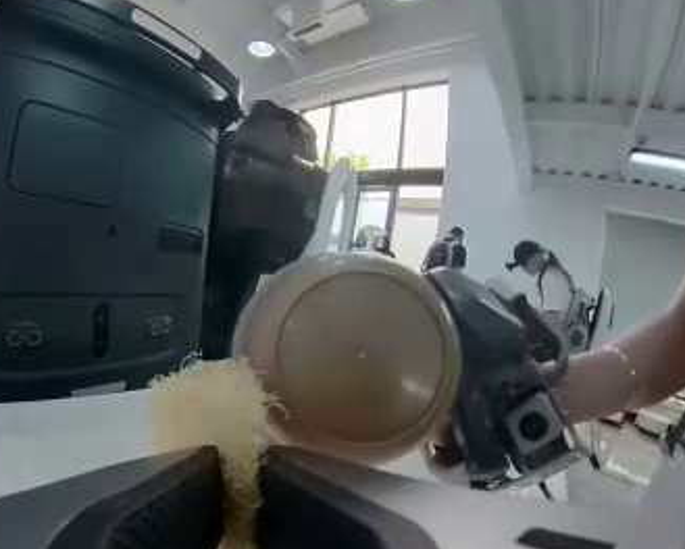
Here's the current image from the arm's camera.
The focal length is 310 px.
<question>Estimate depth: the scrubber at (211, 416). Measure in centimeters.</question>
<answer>about 8.6 centimetres</answer>
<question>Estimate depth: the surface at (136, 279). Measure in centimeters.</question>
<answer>about 41.8 centimetres</answer>
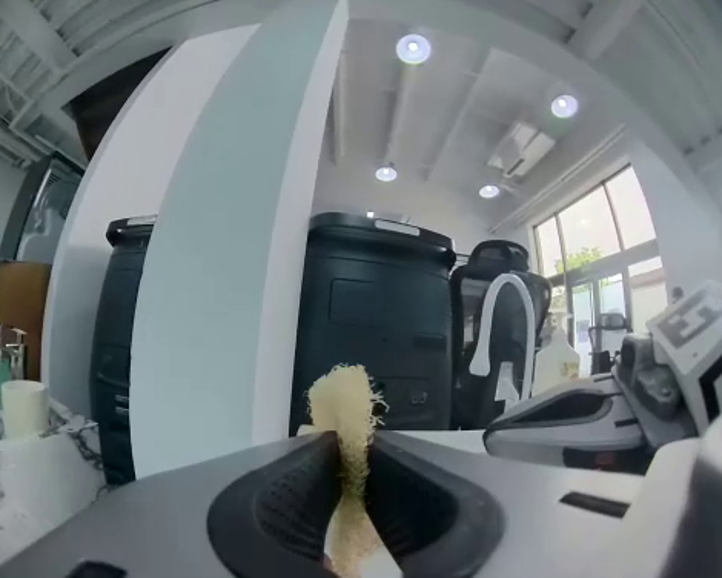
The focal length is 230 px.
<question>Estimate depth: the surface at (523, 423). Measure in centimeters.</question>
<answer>about 12.4 centimetres</answer>
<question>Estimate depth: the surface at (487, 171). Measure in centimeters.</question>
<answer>about 531.1 centimetres</answer>
